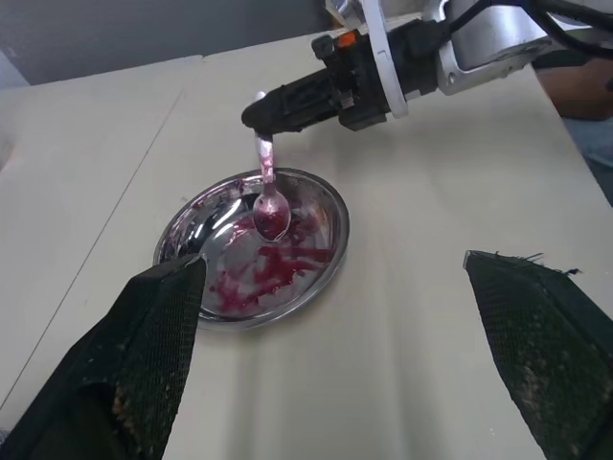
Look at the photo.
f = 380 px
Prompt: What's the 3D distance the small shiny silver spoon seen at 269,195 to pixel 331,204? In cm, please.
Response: 5.0

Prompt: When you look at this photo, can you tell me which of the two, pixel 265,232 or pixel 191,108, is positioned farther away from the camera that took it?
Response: pixel 191,108

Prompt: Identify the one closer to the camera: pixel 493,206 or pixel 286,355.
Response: pixel 286,355

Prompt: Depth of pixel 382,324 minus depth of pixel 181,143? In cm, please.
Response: -18.8

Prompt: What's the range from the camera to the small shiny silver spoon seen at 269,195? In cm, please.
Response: 28.6

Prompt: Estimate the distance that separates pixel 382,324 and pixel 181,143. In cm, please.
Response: 30.2

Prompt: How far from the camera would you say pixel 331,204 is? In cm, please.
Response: 26.7

